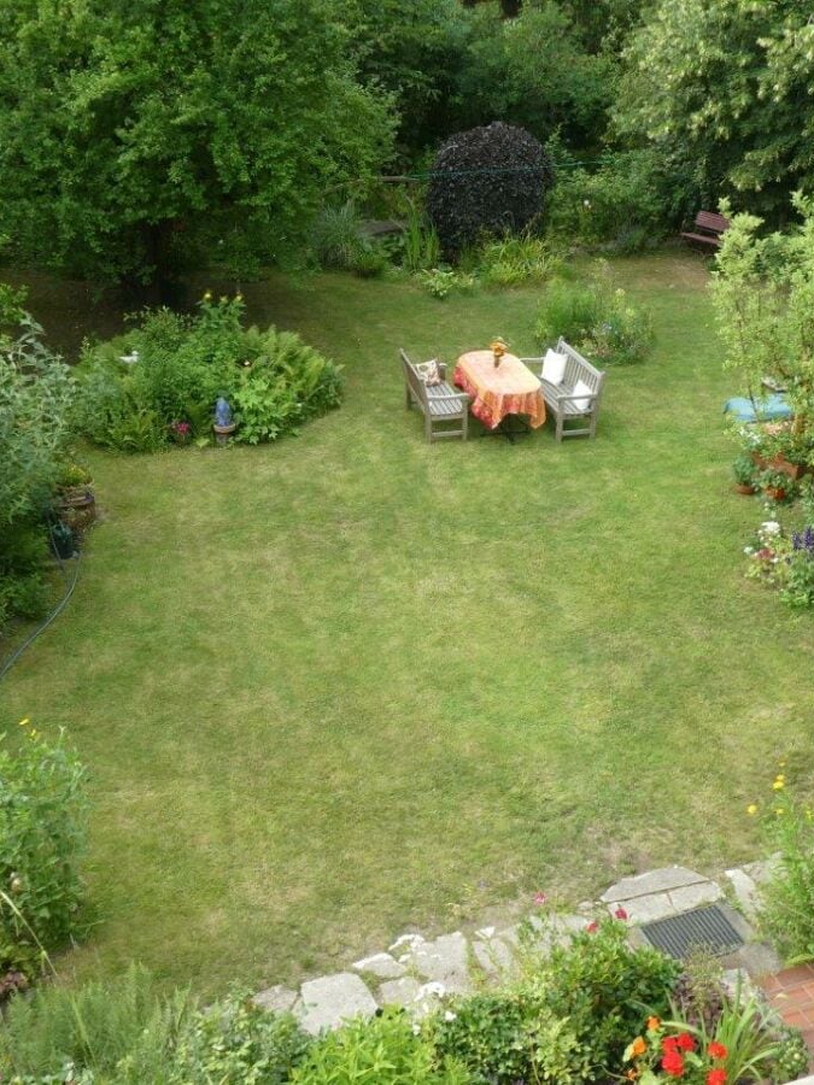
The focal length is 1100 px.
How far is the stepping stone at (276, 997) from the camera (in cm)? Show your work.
Edge pixels: (255, 994), (296, 1004)
Physical span ≈ 21.1 cm
Span in pixels = √((296 − 255)² + (1004 − 994)²) = 42 px
Depth = focal length × physical span / span in pixels = 1100 × 21.1 / 42 = 552.6 cm
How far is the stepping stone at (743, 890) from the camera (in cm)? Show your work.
Edge pixels: (747, 864), (747, 916)
Physical span ≈ 28.5 cm
Span in pixels = 916 − 864 = 52 px
Depth = focal length × physical span / span in pixels = 1100 × 28.5 / 52 = 602.9 cm
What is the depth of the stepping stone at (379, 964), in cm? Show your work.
Edge pixels: (354, 962), (404, 975)
Physical span ≈ 26.4 cm
Span in pixels = √((404 − 354)² + (975 − 962)²) = 52 px
Depth = focal length × physical span / span in pixels = 1100 × 26.4 / 52 = 558.5 cm
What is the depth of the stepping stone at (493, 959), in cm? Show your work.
Edge pixels: (473, 954), (514, 954)
Physical span ≈ 20.6 cm
Span in pixels = 514 − 473 = 41 px
Depth = focal length × physical span / span in pixels = 1100 × 20.6 / 41 = 552.7 cm
